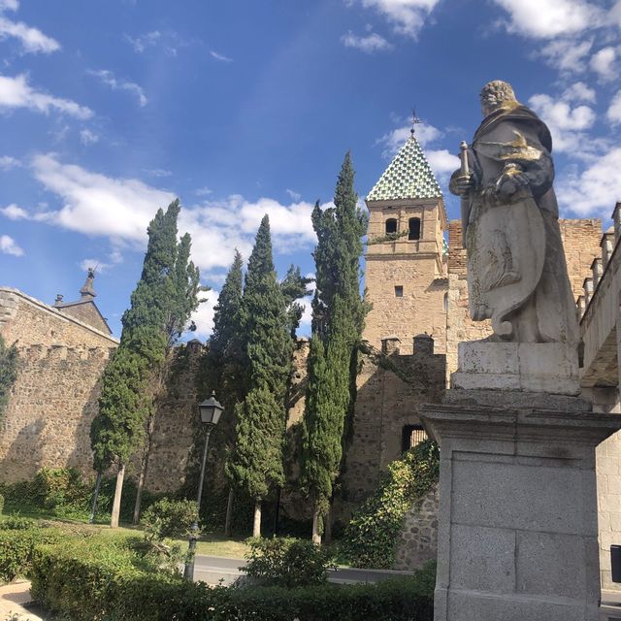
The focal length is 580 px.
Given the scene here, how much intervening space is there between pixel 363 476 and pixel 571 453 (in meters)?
15.4

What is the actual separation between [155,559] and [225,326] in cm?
1322

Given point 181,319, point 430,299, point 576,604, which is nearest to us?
point 576,604

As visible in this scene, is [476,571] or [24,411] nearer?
[476,571]

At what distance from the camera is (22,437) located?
77.0 ft

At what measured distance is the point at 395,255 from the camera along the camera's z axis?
31.4 metres

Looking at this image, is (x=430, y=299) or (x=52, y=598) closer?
(x=52, y=598)

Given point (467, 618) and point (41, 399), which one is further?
point (41, 399)

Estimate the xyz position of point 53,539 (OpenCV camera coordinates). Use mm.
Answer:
(-3719, 3312, 8344)

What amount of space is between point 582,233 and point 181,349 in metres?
14.1

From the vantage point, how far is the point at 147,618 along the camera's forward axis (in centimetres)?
505

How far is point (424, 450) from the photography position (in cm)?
1423

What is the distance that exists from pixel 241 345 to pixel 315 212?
16.2 ft

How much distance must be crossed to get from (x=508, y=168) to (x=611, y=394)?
262 inches

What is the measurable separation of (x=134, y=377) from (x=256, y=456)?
5362 mm

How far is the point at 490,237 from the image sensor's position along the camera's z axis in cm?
407

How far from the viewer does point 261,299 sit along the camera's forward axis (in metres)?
17.9

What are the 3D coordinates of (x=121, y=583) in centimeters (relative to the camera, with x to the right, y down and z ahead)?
(-185, 267, 564)

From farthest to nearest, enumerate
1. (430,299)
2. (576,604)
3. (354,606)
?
(430,299) → (354,606) → (576,604)

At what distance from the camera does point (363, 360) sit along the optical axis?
19.1 metres

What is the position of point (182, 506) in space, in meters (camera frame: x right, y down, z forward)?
(-2.32, 3.57, 10.45)

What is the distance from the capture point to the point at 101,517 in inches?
762

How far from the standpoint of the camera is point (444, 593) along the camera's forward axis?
3.41 meters
